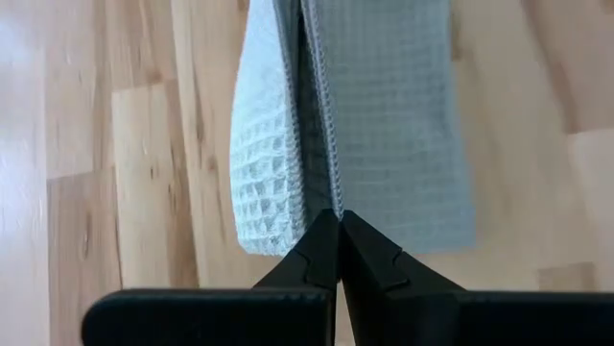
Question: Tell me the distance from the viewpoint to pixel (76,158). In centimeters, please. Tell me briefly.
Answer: The camera is separated from pixel (76,158) by 18.7 cm.

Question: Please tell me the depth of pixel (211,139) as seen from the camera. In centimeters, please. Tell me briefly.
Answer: From the viewpoint of this photo, pixel (211,139) is 18.9 cm away.

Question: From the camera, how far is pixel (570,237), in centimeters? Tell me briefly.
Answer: From the lens, pixel (570,237) is about 17.4 cm away.

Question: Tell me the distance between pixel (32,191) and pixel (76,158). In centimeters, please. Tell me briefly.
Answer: From pixel (32,191) to pixel (76,158) it is 3.2 cm.

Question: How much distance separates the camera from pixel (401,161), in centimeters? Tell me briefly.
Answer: The distance from the camera to pixel (401,161) is 17.4 cm.

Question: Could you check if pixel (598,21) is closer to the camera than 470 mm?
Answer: Yes

